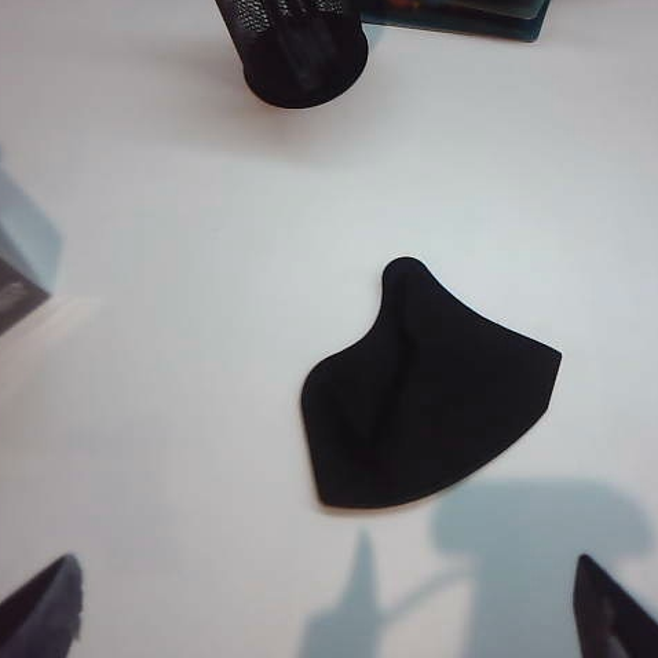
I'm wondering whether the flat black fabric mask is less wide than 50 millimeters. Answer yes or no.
No.
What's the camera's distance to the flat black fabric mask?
Approximately 302 millimeters.
